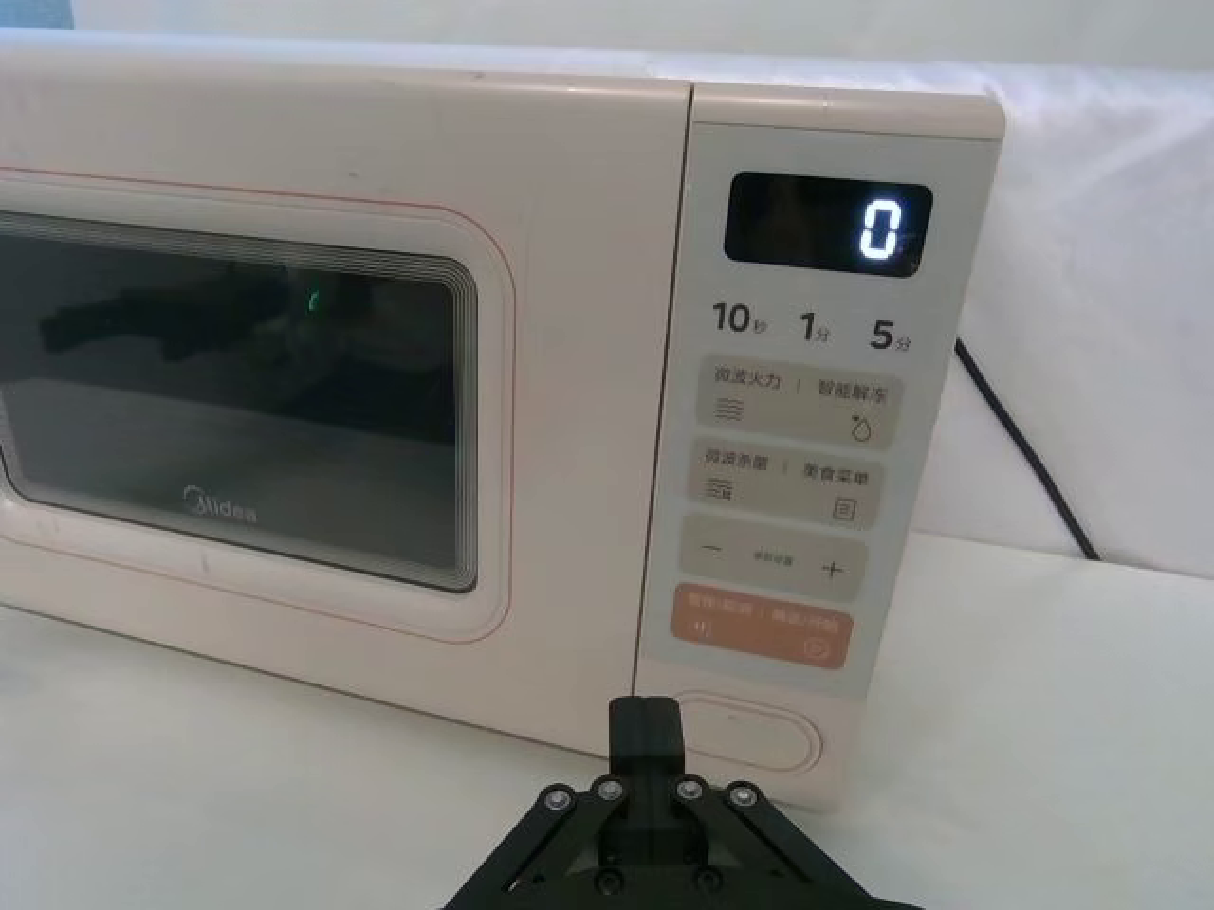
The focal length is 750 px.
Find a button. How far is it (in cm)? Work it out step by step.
Position in the image: (735, 550)
Opposite edges: (682, 540), (861, 573)
Apparent size = sqrt((861 - 682)^2 + (573 - 540)^2) = 182 px
Actual size ≈ 5.8 cm
Depth = focal length * actual size / apparent size = 750 * 5.8 / 182 = 23.9 cm
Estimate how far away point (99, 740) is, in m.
0.304
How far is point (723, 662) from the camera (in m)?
0.262
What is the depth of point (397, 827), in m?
0.275
